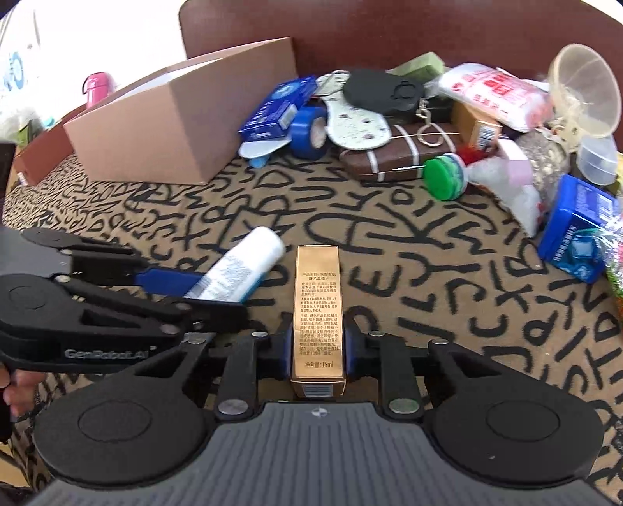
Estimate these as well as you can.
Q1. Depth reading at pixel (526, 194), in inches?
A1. 7.3 in

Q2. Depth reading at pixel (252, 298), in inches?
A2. 7.3 in

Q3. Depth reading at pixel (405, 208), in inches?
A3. 9.1 in

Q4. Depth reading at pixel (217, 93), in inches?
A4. 10.4 in

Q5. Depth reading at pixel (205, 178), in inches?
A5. 11.2 in

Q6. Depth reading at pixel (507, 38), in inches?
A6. 10.0 in

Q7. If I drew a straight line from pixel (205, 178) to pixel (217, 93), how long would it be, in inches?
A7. 3.7 in

